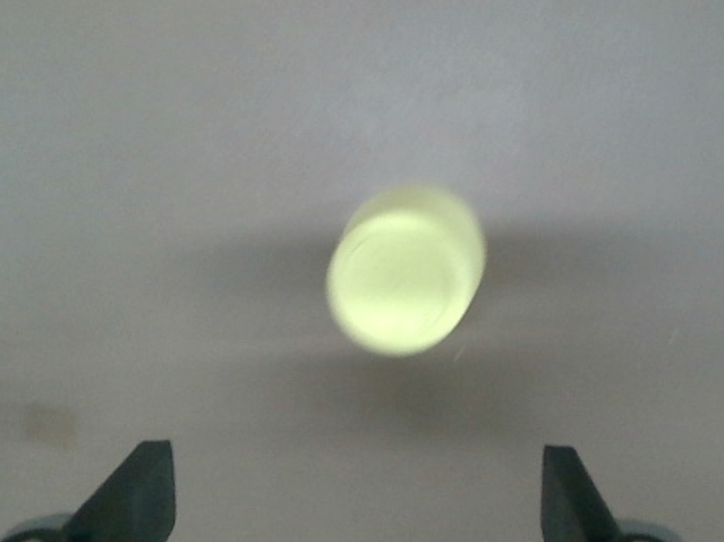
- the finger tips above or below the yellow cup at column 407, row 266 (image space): below
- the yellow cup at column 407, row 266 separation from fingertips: 0.094 meters
